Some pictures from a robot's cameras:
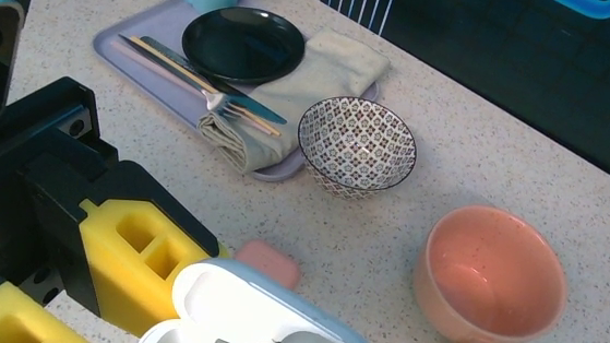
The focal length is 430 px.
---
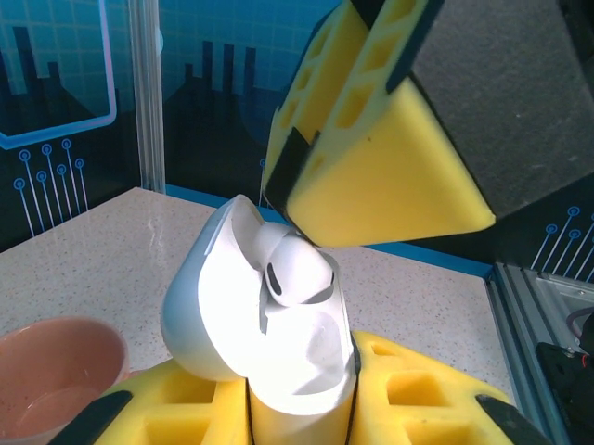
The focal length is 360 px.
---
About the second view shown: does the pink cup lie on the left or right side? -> left
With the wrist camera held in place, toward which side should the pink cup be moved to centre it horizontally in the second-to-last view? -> left
